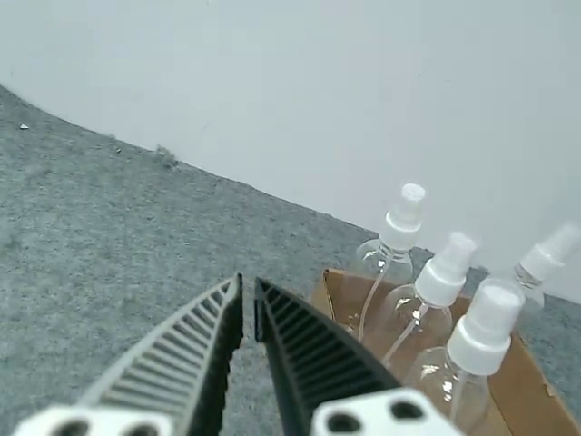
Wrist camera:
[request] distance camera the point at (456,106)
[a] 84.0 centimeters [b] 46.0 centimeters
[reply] b
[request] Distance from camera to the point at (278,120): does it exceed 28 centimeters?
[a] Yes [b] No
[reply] a
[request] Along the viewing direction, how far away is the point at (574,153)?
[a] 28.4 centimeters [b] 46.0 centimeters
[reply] b
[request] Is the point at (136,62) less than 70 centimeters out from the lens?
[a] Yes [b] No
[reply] a
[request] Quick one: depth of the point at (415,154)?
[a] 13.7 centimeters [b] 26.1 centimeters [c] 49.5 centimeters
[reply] c
